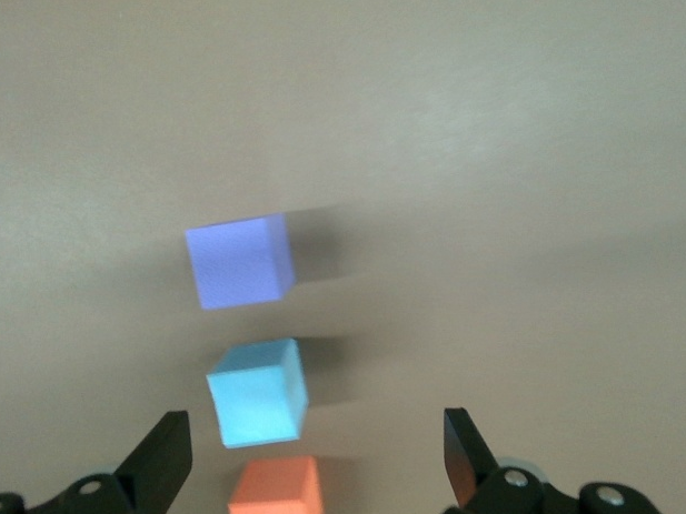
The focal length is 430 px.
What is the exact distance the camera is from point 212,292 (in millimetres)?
320

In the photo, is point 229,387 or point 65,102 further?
point 65,102

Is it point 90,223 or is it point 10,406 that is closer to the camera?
point 90,223

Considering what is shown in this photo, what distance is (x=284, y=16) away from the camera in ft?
1.08

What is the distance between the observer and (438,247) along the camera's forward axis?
354 millimetres

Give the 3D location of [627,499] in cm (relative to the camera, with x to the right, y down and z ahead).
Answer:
(6.2, 5.3, 9.2)

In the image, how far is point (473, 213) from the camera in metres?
0.35

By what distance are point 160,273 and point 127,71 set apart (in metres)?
0.17

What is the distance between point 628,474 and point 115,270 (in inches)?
19.54

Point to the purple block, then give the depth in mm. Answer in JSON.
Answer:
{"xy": [239, 263], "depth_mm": 314}

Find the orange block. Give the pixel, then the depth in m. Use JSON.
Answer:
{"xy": [276, 492], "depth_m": 0.366}

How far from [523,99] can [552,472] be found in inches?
12.96

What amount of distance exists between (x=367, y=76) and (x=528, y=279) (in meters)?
0.21

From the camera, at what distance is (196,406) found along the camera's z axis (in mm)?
400

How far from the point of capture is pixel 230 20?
0.33m

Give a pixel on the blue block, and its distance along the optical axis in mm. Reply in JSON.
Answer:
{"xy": [257, 393], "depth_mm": 321}

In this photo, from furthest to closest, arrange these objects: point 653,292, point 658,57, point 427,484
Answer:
point 427,484 → point 653,292 → point 658,57

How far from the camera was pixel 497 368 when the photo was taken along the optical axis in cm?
37.2

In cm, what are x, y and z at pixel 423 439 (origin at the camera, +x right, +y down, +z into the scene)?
(7.3, 16.7, 39.0)

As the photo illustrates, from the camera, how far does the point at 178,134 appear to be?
0.35m
